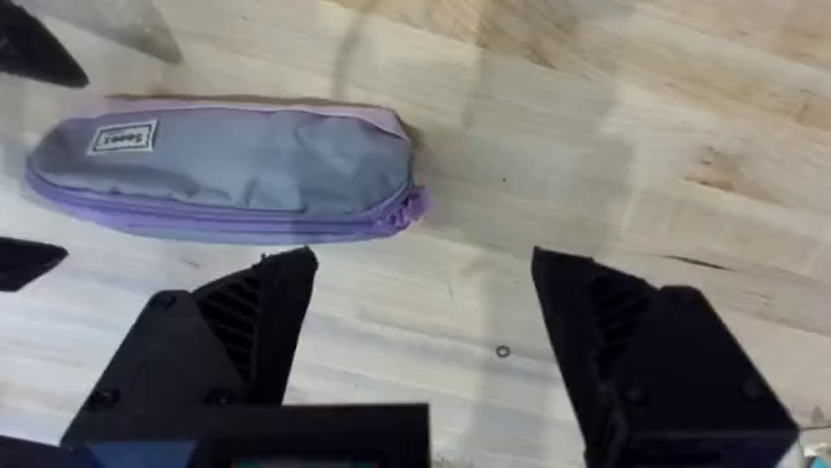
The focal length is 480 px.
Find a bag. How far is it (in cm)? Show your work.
Location: (221, 169)
Opposite edges: (25, 166), (412, 173)
Apparent span = √((412 - 25)² + (173 - 166)²) = 387 px
True span ≈ 21.6 cm
Distance = focal length · true span / apparent span = 480 · 21.6 / 387 = 26.8 cm
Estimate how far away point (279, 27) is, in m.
0.30
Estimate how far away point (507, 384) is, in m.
0.42
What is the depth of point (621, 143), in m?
0.33
